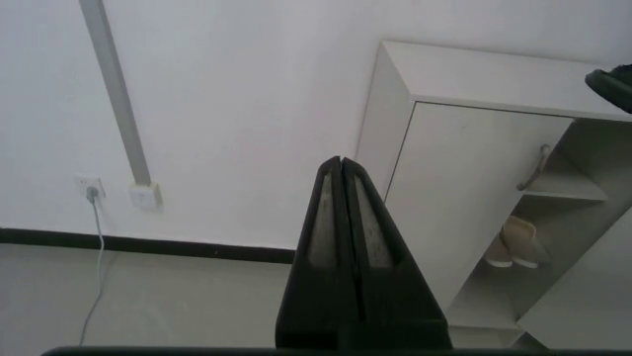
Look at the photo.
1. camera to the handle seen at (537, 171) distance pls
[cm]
roughly 56.1 cm
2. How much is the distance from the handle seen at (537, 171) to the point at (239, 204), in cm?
roughly 77.5 cm
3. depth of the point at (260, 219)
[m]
roughly 1.047 m
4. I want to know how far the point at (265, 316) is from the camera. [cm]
roughly 102.4 cm
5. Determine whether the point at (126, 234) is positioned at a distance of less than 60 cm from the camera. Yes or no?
no
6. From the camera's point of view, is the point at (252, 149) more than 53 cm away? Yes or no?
yes
